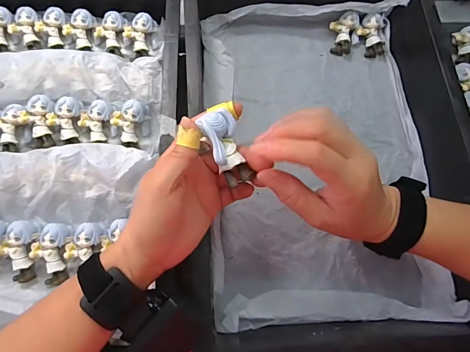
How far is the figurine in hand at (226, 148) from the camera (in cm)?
26.5
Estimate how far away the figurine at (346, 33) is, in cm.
49.8
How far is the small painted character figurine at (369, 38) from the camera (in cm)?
49.6
